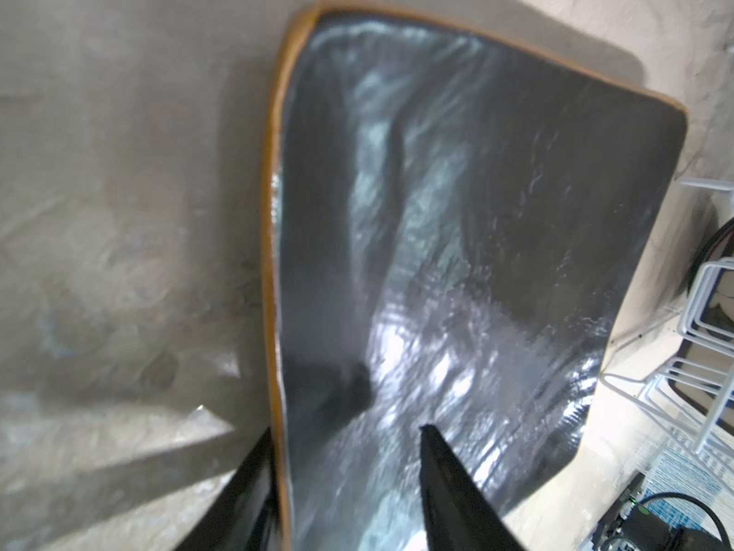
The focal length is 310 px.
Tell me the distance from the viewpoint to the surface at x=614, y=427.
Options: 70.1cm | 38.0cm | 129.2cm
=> 38.0cm
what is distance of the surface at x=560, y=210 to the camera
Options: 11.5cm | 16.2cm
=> 11.5cm
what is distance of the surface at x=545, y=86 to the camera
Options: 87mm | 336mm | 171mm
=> 87mm
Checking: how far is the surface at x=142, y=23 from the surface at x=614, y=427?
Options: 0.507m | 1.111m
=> 0.507m
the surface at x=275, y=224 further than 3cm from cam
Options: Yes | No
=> Yes
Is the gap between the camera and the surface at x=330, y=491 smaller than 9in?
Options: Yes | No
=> Yes
